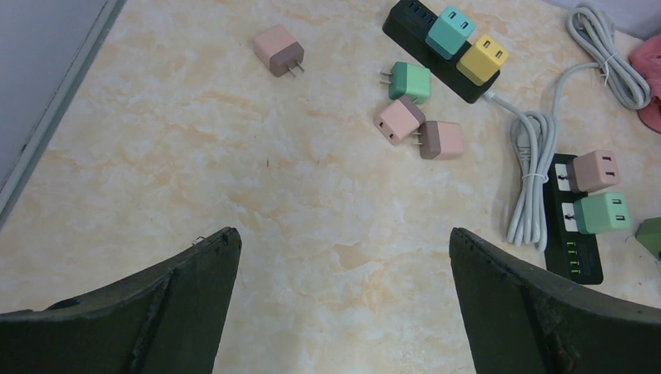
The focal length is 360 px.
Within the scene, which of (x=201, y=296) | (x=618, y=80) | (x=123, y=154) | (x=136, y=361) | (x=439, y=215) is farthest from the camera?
(x=618, y=80)

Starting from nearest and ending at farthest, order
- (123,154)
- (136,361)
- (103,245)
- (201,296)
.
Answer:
(136,361), (201,296), (103,245), (123,154)

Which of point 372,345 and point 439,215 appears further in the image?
point 439,215

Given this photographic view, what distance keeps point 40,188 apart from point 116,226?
0.080 meters

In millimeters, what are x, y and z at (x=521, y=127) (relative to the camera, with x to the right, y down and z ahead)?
(236, -74, 433)

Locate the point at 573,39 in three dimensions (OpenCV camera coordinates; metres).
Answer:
(0.373, -0.227, 0.535)

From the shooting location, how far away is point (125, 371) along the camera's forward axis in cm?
7.3

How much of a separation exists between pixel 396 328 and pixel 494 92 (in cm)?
33.4

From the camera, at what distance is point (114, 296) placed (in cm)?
8.0

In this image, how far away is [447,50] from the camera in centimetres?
42.7

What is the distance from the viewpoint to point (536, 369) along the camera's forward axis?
0.264ft

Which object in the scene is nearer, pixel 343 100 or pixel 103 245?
pixel 103 245

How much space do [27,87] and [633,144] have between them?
75.0cm

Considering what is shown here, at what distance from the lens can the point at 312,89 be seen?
432mm

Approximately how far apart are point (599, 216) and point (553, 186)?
59 millimetres

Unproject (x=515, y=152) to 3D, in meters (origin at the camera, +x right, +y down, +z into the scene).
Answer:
(0.239, -0.045, 0.453)

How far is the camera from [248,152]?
398mm

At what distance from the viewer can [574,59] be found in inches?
20.60

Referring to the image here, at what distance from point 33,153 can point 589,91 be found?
699mm

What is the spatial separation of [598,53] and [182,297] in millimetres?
652

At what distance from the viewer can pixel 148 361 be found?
8.2cm

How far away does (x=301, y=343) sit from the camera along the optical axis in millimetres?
354
